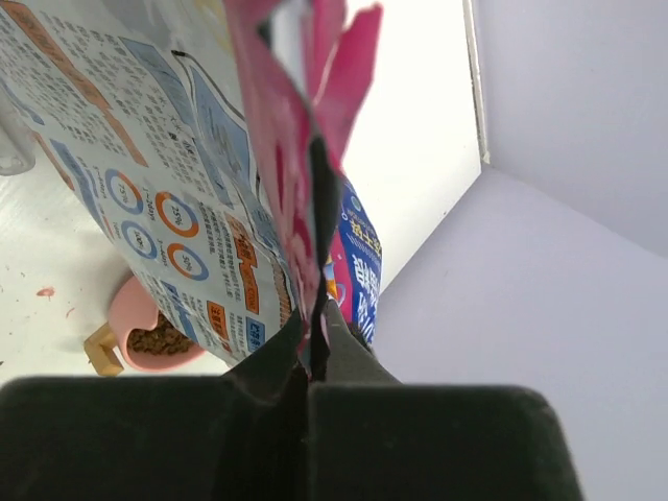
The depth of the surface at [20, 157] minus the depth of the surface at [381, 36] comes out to -17.6 centimeters.
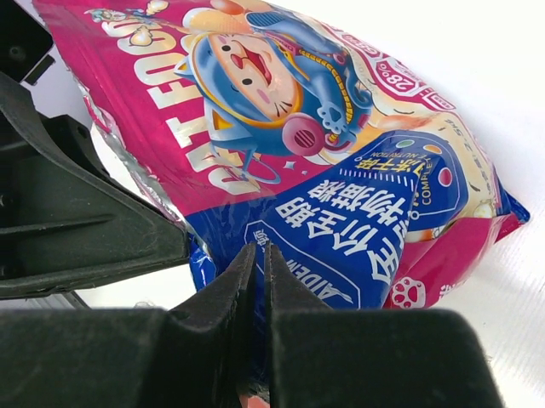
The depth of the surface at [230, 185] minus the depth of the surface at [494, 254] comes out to -15.8 centimeters.
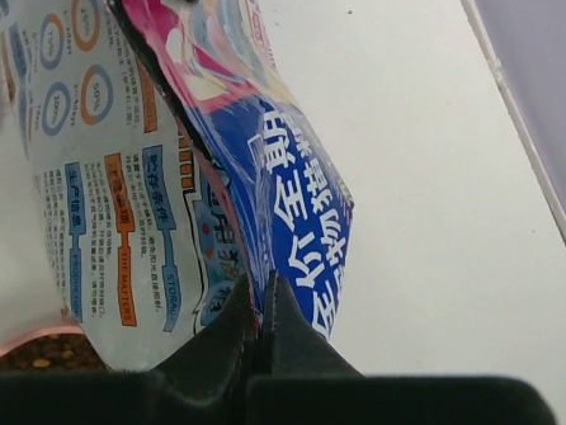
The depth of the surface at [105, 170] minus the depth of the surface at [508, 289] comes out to -34.1 centimeters.
